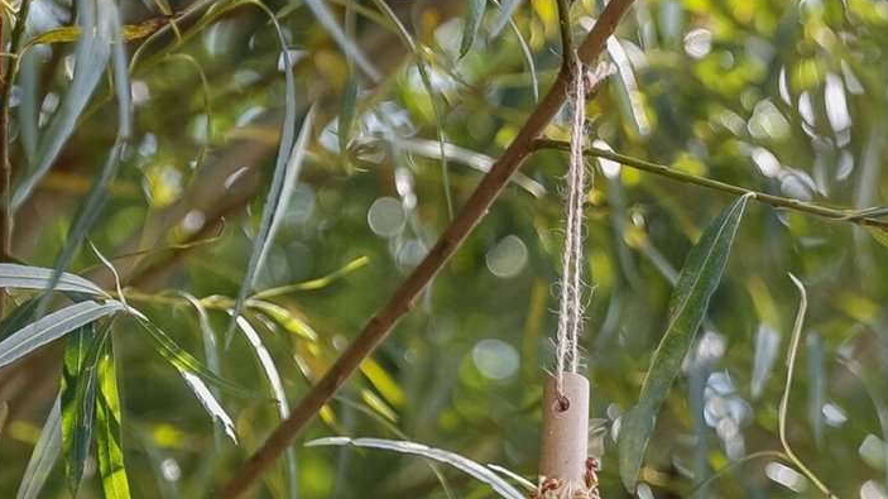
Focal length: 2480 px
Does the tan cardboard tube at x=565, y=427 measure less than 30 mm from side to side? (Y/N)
Y

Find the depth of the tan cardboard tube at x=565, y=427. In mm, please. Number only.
760

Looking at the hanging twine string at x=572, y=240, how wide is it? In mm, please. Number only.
5

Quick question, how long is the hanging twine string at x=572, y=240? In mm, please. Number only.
95

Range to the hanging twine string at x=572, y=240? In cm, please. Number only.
76.1

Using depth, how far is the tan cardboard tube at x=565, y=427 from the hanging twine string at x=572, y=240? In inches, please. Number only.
2.3

